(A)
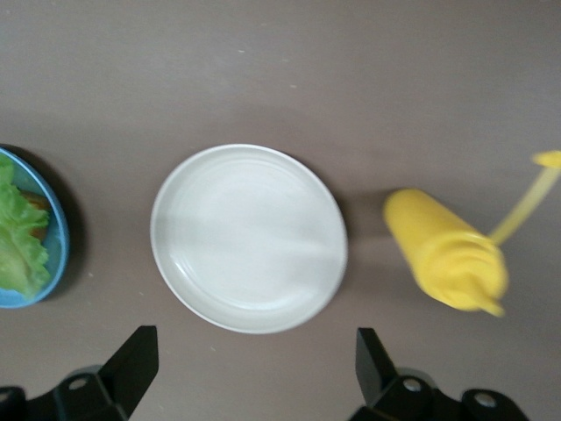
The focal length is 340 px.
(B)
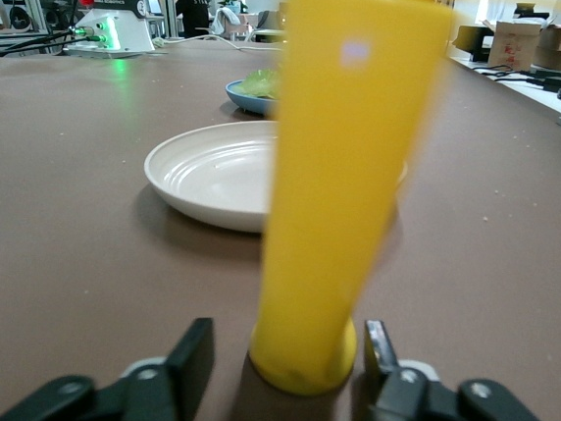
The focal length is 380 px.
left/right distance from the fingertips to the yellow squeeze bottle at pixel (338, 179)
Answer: Right by 16 mm.
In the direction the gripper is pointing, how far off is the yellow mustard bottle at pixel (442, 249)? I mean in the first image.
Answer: Roughly 33 mm.
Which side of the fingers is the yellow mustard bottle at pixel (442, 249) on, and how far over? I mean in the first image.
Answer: Right by 103 mm.
